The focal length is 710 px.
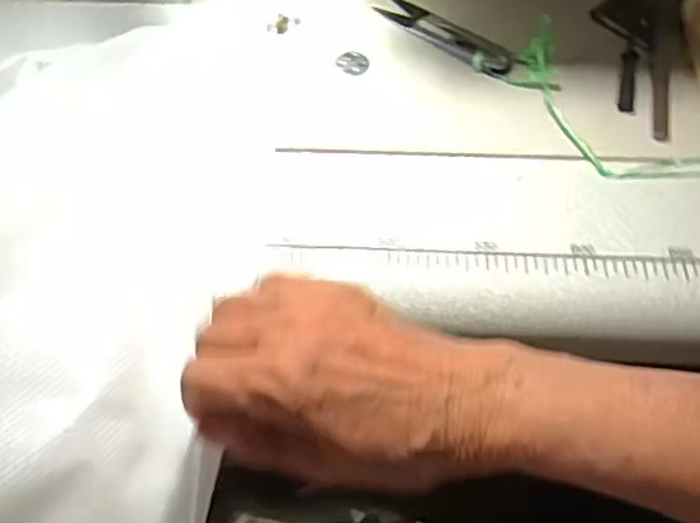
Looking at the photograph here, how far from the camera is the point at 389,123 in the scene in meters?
0.431

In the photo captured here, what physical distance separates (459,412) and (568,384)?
0.043 meters

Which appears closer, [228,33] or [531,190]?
[531,190]

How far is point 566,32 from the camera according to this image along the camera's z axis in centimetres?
45.9

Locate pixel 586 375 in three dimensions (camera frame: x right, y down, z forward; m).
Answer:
(0.091, 0.044, 0.276)

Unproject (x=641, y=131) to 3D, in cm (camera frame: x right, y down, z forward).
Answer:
(16.6, -7.4, 41.5)

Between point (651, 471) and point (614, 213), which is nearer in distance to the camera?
point (651, 471)

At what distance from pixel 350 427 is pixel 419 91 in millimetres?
245

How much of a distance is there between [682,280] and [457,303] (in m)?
0.114

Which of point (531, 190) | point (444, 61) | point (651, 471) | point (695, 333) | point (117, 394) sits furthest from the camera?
point (444, 61)

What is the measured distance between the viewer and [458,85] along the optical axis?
17.26 inches

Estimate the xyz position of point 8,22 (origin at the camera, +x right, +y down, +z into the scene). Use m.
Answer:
(-0.198, -0.139, 0.415)

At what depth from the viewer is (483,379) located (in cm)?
27.6

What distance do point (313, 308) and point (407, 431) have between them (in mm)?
60

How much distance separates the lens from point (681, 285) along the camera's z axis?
1.186 ft

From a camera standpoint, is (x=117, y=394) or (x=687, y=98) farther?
(x=687, y=98)

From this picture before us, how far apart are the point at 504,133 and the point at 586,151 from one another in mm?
47

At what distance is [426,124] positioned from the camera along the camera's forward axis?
43.0cm

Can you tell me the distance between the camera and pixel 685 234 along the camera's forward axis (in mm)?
375

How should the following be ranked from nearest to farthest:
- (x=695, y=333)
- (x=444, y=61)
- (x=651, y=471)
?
(x=651, y=471)
(x=695, y=333)
(x=444, y=61)

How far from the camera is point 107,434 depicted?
312 mm

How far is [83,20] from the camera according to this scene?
43.0cm

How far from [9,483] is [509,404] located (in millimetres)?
205
